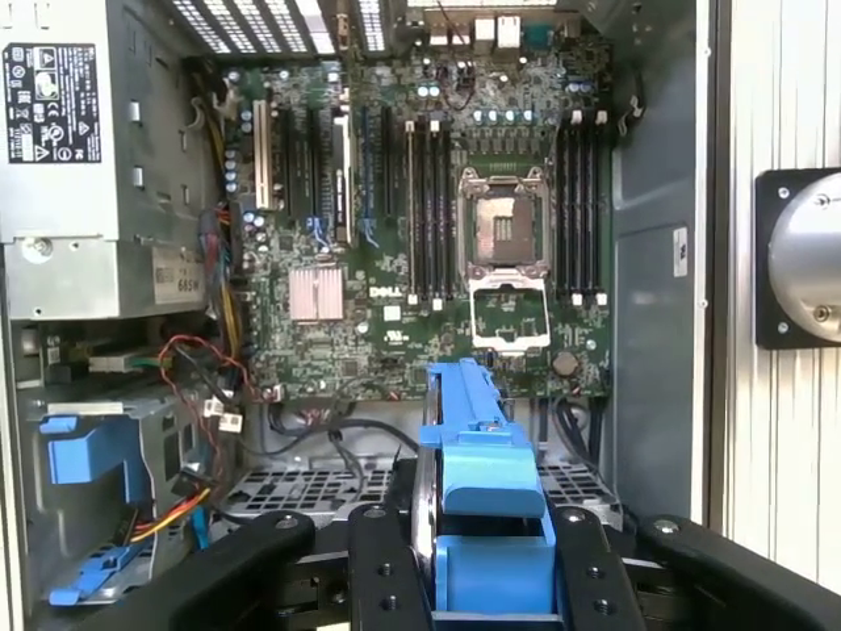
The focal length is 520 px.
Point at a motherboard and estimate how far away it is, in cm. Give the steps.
Position in the image: (418, 200)
Opposite edges: (233, 210), (609, 210)
Span in pixels = 609 - 233 = 376 px
Physical span: about 31.6 cm
Distance from the camera = focal length * physical span / span in pixels = 520 * 31.6 / 376 = 43.7 cm
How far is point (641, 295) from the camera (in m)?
0.39
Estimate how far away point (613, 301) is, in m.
0.44
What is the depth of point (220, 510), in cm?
37.5
